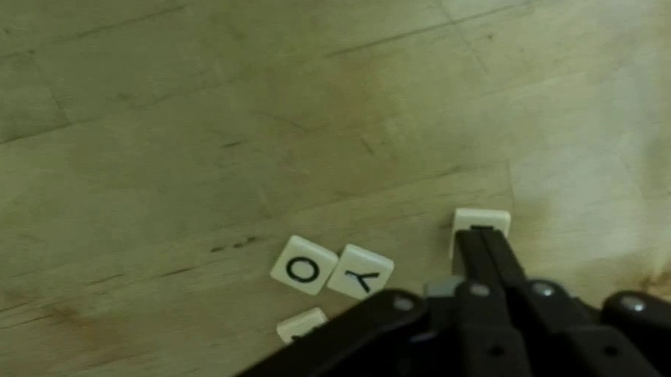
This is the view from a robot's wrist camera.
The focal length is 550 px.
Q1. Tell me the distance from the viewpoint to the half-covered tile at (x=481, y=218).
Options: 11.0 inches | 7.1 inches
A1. 7.1 inches

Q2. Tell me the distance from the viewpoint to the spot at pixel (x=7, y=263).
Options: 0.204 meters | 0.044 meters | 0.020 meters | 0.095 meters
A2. 0.204 meters

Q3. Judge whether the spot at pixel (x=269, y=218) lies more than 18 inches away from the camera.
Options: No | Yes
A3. No

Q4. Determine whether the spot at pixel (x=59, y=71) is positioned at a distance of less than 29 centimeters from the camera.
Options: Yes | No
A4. Yes

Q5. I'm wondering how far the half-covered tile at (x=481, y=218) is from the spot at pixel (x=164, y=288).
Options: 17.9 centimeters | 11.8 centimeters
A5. 11.8 centimeters

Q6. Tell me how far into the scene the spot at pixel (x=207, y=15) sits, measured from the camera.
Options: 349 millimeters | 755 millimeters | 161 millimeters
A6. 161 millimeters

